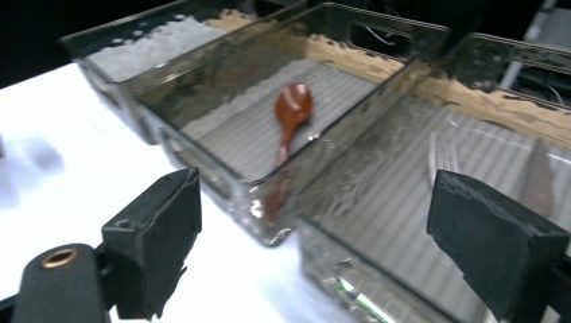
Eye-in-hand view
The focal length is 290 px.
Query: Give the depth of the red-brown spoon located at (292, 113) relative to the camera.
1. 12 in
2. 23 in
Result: 1.
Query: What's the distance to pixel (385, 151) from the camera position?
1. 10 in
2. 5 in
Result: 1.
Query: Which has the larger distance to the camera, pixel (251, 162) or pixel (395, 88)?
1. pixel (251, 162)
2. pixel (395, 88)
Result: 1.
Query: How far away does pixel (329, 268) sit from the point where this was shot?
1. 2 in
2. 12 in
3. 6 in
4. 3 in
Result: 3.
